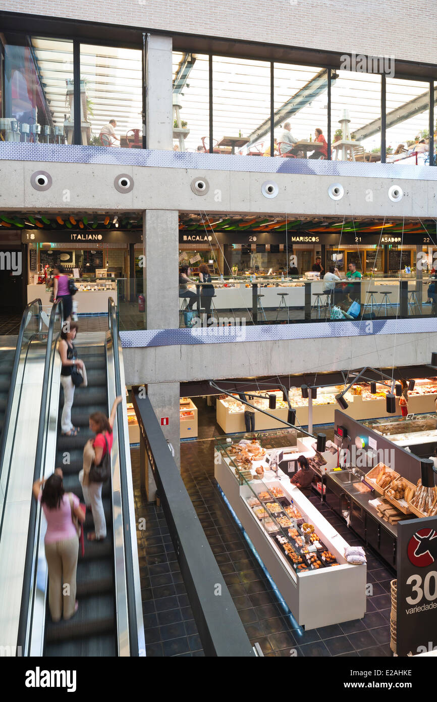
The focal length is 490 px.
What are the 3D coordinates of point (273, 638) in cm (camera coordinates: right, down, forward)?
(80, 419, 711)

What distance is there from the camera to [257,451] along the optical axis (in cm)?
1143

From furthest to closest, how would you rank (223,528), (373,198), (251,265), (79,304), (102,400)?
(251,265)
(79,304)
(373,198)
(223,528)
(102,400)

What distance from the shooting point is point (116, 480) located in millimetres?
5266

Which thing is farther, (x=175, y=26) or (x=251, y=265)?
(x=251, y=265)

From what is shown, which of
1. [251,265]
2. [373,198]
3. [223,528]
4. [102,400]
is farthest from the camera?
[251,265]

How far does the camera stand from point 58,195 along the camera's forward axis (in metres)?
10.0

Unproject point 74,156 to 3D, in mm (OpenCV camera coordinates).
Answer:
(-2965, -4008, 10039)

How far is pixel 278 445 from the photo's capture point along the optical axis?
39.2 ft

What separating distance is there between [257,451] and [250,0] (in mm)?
10141

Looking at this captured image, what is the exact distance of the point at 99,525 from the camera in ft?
17.4

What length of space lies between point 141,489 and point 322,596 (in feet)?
19.4

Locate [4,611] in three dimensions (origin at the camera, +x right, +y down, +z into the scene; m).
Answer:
(-2.05, 2.49, 4.65)

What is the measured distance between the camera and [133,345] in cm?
1075

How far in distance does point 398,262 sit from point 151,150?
59.1 feet

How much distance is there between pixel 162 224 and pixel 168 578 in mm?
7085

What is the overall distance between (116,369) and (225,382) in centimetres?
555

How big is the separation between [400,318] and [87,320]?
8369 mm

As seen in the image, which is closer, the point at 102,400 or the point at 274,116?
the point at 102,400

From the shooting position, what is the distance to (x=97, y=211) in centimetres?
1153

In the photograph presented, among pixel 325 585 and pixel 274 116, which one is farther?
pixel 274 116

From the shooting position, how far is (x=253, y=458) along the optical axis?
1116cm

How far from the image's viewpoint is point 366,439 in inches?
410
